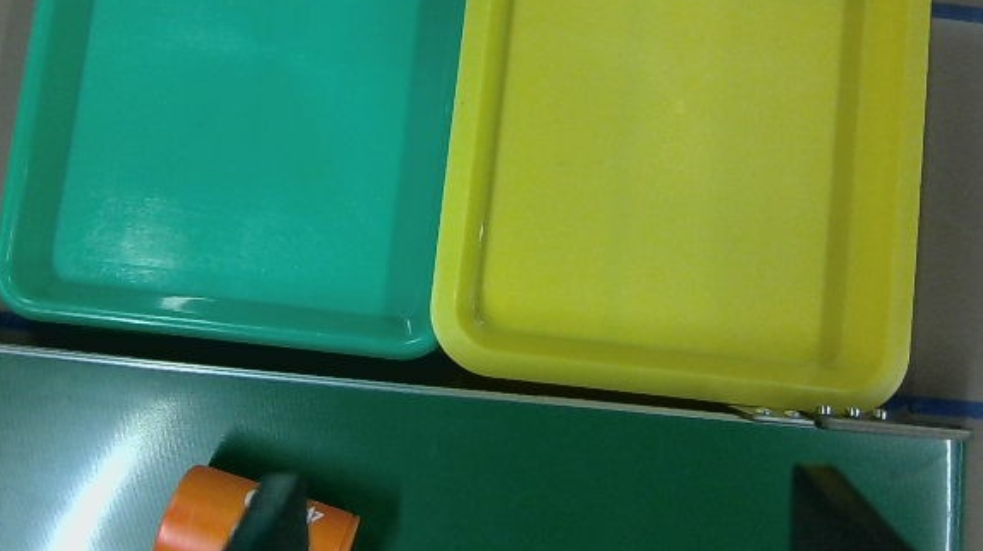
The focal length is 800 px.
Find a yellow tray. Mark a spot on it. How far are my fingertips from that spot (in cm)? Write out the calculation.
Where the fingertips would meet: at (543, 486), depth ≈ 16.0 cm
Yellow tray: at (680, 195), depth ≈ 46.3 cm
Ahead = object depth - fingertip depth = 46.3 - 16.0 = 30.3 cm
Right of the fingertips ≈ 10.2 cm
Down from the fingertips ≈ -6.0 cm
Total distance = √(ahead² + right² + down²) = √(30.3² + 10.2² + (-6.0)²) = 32.5 cm
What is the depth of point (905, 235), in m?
0.44
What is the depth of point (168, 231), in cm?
45.3
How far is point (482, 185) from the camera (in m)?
0.45
